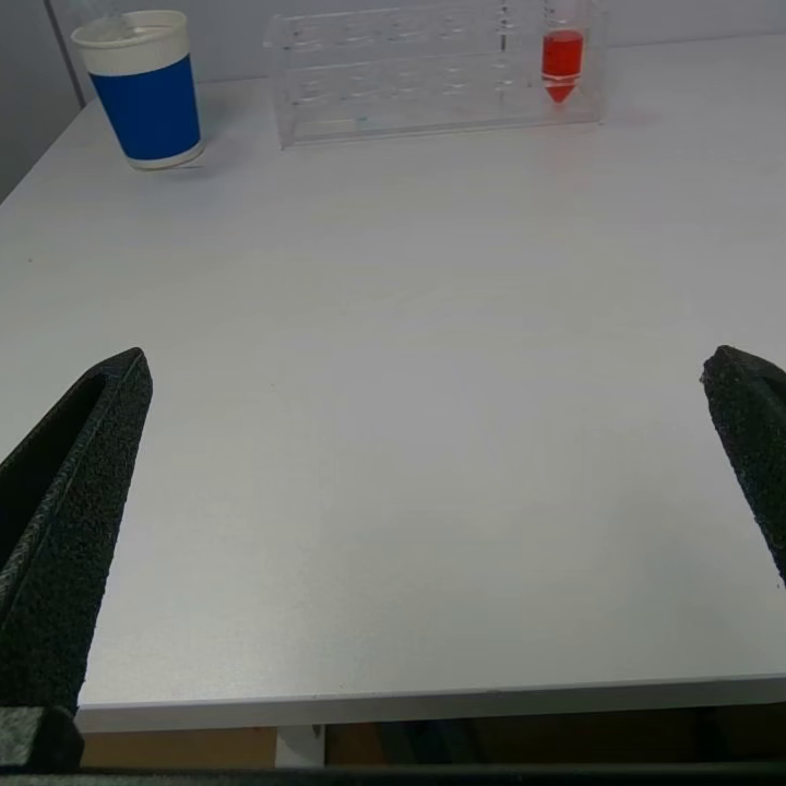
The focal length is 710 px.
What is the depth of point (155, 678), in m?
0.23
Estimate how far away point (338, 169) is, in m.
0.51
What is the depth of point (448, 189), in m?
0.47
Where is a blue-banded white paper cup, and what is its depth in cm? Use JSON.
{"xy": [142, 63], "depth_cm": 47.5}
